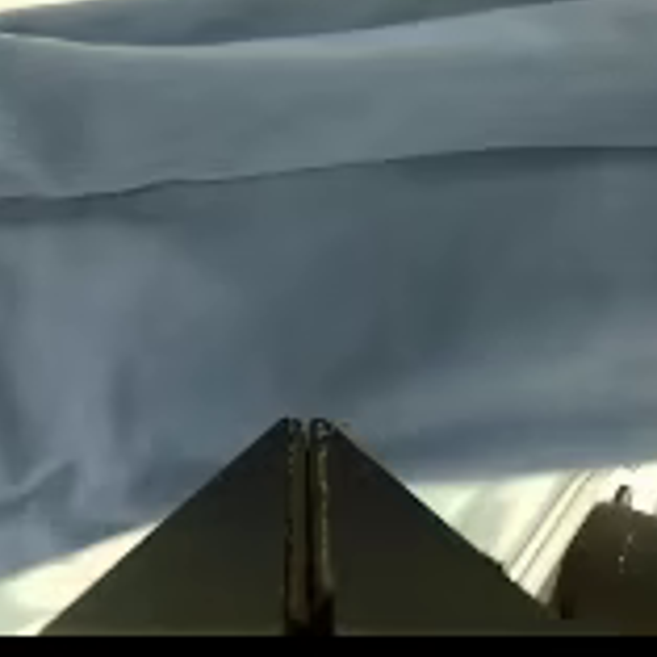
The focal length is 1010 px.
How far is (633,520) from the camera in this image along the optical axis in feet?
1.871

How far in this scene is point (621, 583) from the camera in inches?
21.40

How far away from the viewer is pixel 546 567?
1.831 feet

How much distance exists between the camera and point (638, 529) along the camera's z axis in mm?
563

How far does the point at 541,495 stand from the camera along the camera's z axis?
1.805 feet

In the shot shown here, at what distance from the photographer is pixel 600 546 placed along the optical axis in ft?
1.844

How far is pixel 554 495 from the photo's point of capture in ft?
1.842

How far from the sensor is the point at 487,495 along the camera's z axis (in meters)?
0.507
